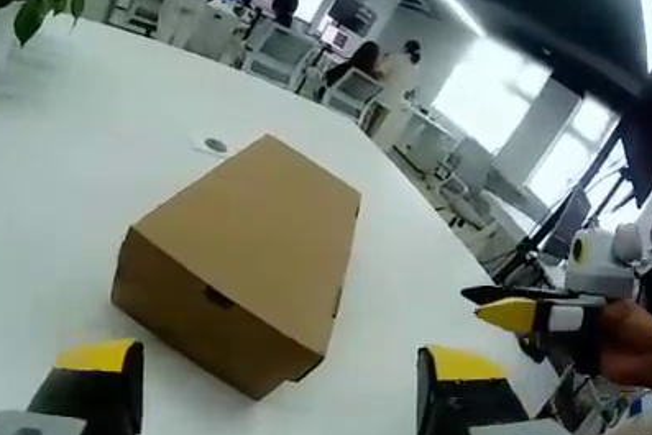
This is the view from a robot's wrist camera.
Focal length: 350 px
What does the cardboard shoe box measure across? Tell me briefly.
Approximately 15.3 cm.
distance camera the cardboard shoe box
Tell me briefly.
Roughly 23.2 cm.
